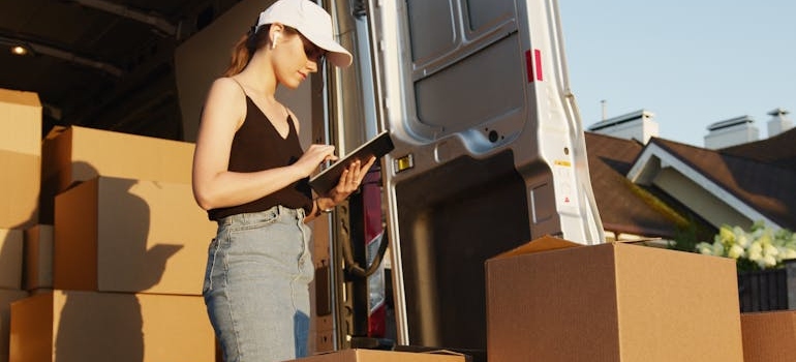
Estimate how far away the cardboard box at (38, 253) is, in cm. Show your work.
Opposite edges: (39, 224), (37, 290)
Real size ≈ 23.7 cm
Size in pixels = sqrt((39 - 37)^2 + (290 - 224)^2) = 66 px
Focal length ≈ 1140 px
Depth = focal length * real size / size in pixels = 1140 * 23.7 / 66 = 409.4 cm
